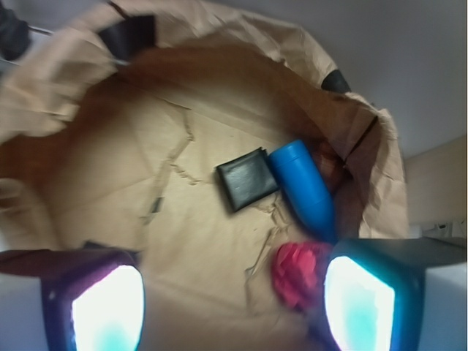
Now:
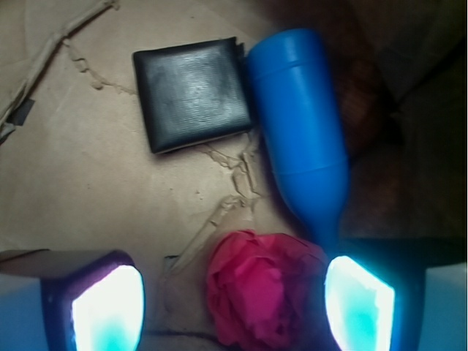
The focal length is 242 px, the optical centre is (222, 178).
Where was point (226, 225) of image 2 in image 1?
[275, 244]
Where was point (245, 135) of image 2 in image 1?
[273, 193]
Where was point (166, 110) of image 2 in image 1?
[235, 190]
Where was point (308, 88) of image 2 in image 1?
[303, 167]
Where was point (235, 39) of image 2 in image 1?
[261, 147]
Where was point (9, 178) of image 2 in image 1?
[156, 241]
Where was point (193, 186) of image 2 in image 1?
[251, 227]
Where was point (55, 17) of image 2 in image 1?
[161, 149]
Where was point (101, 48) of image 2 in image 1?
[189, 162]
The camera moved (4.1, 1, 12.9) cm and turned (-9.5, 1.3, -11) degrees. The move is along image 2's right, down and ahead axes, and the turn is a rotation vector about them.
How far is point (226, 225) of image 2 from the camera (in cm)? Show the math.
In image 1: (275, 244)
Lens distortion: small
With the camera's turn undone = (275, 244) rotated by (9.5, -1.3, 11) degrees = (258, 210)
Parallax in x = 258 - 226 = 32 px
Pixels from centre = 258 - 222 = 36 px
Depth = (focal length × move right - pixels from centre × move ahead) / parallax = (242 × 4.1 - 36 × 12.9) / 32 = (992.2 - 464.4) / 32 = 527.8 / 32 = 16.5 cm
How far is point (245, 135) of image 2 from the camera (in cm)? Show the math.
In image 1: (273, 193)
Lens distortion: small
With the camera's turn undone = (273, 193) rotated by (9.5, -1.3, 11) degrees = (267, 162)
Parallax in y = 162 - 135 = 27 px
Pixels from centre = 162 - 178 = -16 px
Depth = (focal length × move down - pixels from centre × move ahead) / parallax = (242 × 1 - (-16) × 12.9) / 27 = (242 - (-206.4)) / 27 = 448.4 / 27 = 16.6 cm
